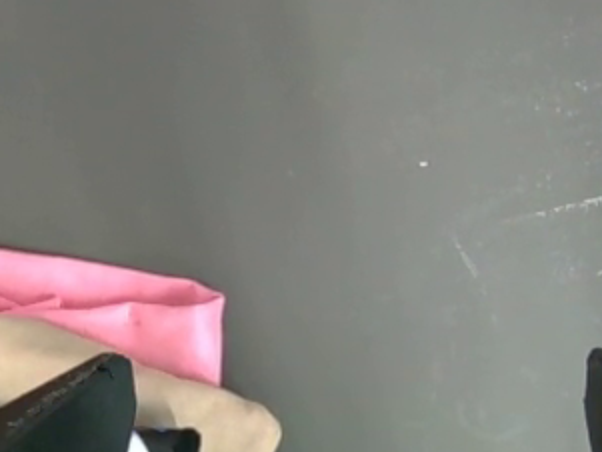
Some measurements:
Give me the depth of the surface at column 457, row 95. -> 39.6 cm
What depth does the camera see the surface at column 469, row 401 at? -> 43.1 cm
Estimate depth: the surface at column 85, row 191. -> 38.7 cm
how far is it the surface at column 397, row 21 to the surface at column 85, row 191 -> 17.3 cm
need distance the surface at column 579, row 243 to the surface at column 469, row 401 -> 10.7 cm
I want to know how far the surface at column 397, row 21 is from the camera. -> 38.7 cm
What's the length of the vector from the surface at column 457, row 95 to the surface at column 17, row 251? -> 23.1 cm
